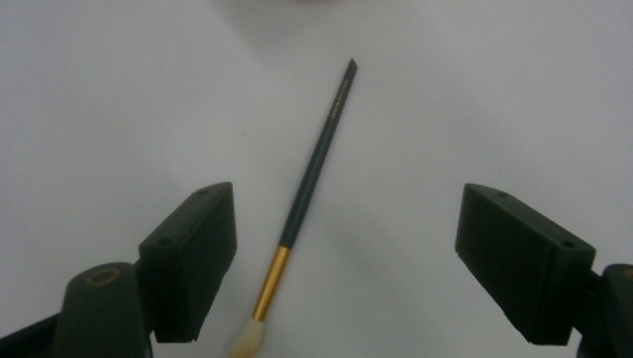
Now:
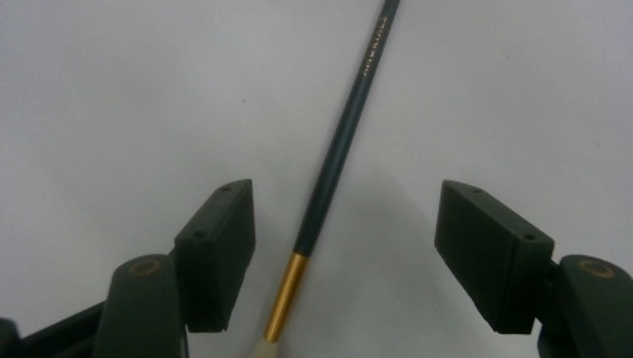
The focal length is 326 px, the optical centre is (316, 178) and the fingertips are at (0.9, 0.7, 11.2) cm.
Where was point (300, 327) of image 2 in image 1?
[284, 311]
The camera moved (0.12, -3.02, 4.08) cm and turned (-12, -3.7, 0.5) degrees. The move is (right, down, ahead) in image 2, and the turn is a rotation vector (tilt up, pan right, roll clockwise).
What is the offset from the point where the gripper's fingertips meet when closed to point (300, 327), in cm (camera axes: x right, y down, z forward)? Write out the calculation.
Same point in image 1: (284, 311)
Lens distortion: small
Corrected for the turn = (284, 311) rotated by (12, 3.7, -0.5) degrees = (307, 236)
Disparity in y = 236 − 327 = -91 px
Pixels from centre = 236 − 178 = 58 px
Depth = (focal length × move down − pixels from centre × move ahead) ÷ disparity = (326 × (-3.02) − 58 × 4.08) ÷ (-91) = (-984.52 − 236.64) ÷ (-91) = -1221.16 ÷ (-91) = 13.4 cm
Right of the camera = (x − centre x) × depth ÷ focal length = (300 − 316) × 13.4 ÷ 326 = -0.7 cm
Down from the camera = (y − centre y) × depth ÷ focal length = (327 − 178) × 13.4 ÷ 326 = 6.1 cm
From the fingertips = (right, down, depth) − fingertips = (-0.7, 6.1, 13.4) − (0.9, 0.7, 11.2) = (-1.6, 5.4, 2.2) cm
Between the fingers? no
